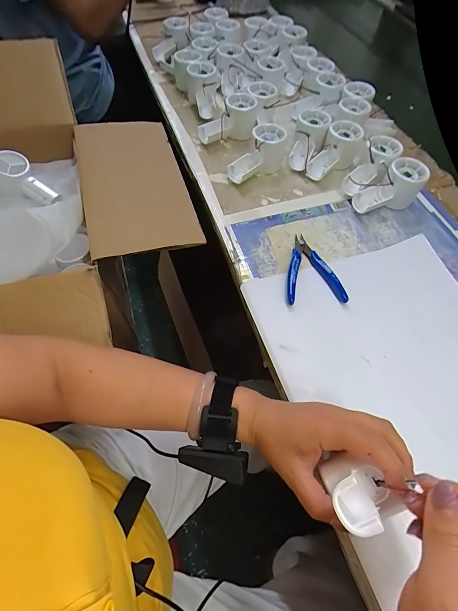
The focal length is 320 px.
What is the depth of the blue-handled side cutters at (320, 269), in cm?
44.3
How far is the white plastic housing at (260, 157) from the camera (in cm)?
53.0
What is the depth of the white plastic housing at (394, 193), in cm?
50.1
